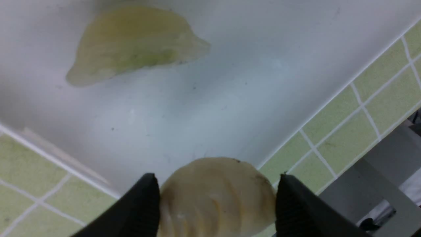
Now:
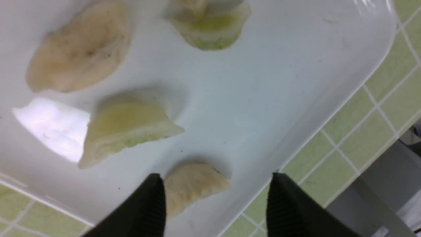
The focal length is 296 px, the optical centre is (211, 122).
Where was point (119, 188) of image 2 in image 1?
[113, 128]
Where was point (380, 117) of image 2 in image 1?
[411, 76]
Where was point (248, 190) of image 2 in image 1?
[268, 144]
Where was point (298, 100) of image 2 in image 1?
[337, 39]
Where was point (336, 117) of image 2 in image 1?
[370, 69]
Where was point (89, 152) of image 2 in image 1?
[82, 61]
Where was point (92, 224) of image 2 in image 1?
[77, 170]
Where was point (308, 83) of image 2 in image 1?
[350, 19]
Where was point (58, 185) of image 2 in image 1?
[33, 114]
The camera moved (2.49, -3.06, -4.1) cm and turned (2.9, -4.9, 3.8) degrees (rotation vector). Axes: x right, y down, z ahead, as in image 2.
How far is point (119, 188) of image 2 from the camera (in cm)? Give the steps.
In image 1: (113, 128)
Lens distortion: small
With the camera's turn undone = (113, 128) rotated by (-2.9, 4.9, -3.8) degrees = (141, 148)
Disparity in y = 148 − 188 = -40 px
Pixels from centre = 148 − 122 = 26 px
Depth = (focal length × move down − pixels from centre × move ahead) / disparity = (296 × (-3.06) − 26 × (-4.1)) / (-40) = (-905.76 − (-106.6)) / (-40) = -799.16 / (-40) = 20.0 cm
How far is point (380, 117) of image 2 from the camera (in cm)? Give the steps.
In image 1: (411, 76)
Lens distortion: small
With the camera's turn undone = (411, 76) rotated by (-2.9, 4.9, -3.8) degrees = (445, 74)
Disparity in x = 445 − 380 = 65 px
Pixels from centre = 445 − 211 = 234 px
Depth = (focal length × move right − pixels from centre × move ahead) / disparity = (296 × 2.49 − 234 × (-4.1)) / 65 = (737.04 − (-959.4)) / 65 = 1696.44 / 65 = 26.1 cm
